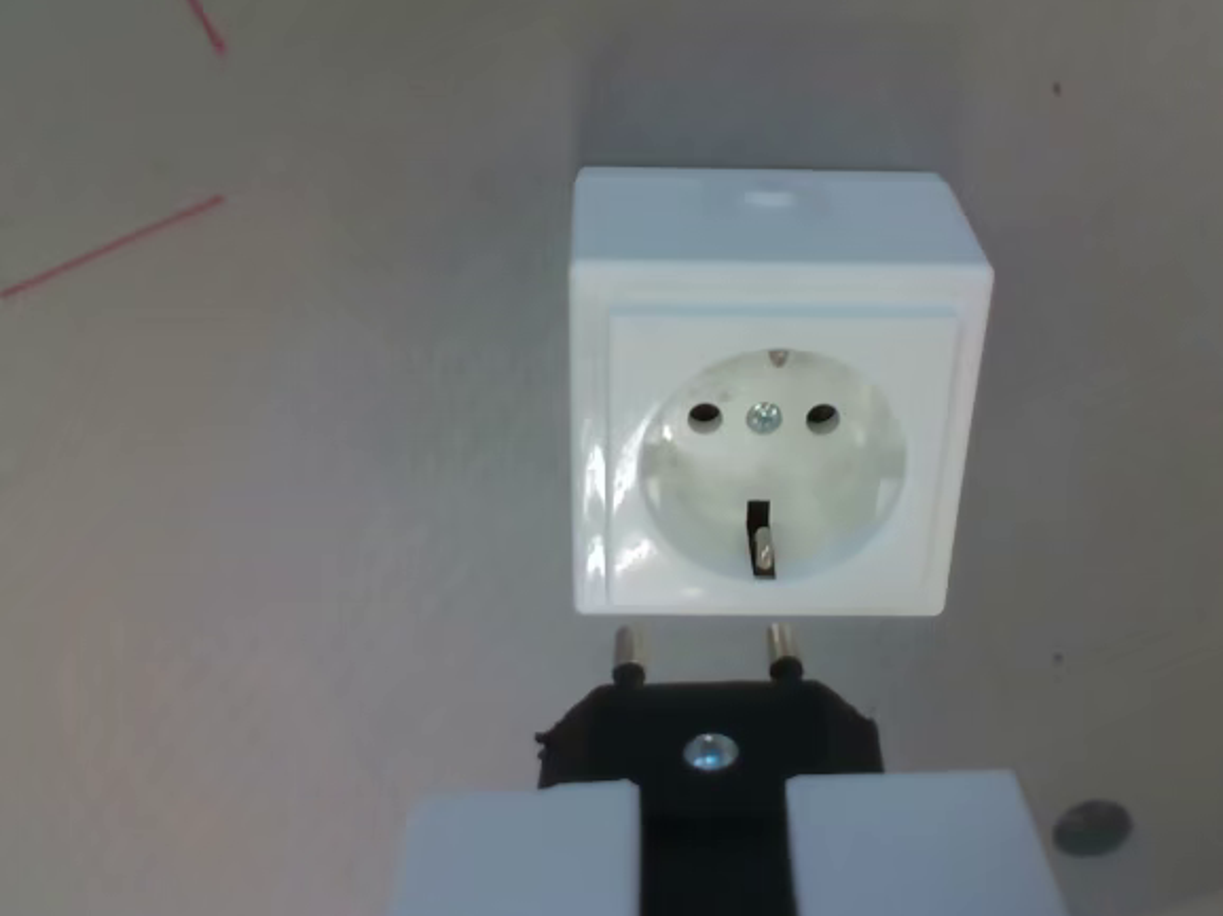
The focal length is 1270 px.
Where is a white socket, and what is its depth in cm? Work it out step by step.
Location: (777, 324)
Opposite edges: (573, 390), (972, 395)
Size in pixels = sqrt((972 - 573)^2 + (395 - 390)^2) = 399 px
Real size ≈ 5.9 cm
Depth = focal length * real size / size in pixels = 1270 * 5.9 / 399 = 18.8 cm
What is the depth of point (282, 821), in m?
0.29
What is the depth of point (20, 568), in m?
0.26
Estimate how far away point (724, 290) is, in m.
0.18
